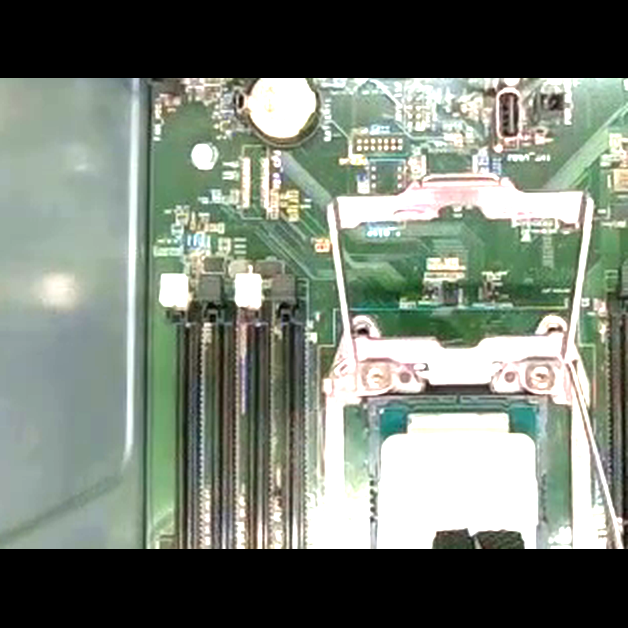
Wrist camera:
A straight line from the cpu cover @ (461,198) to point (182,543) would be 5in long.
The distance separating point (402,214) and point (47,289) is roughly 4in.
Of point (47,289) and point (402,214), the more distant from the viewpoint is point (402,214).
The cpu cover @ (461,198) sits 9in from the camera.
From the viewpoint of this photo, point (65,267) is 8in away.
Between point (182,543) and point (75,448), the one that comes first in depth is point (75,448).
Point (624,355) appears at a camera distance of 9in.
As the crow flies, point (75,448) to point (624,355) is 6in.
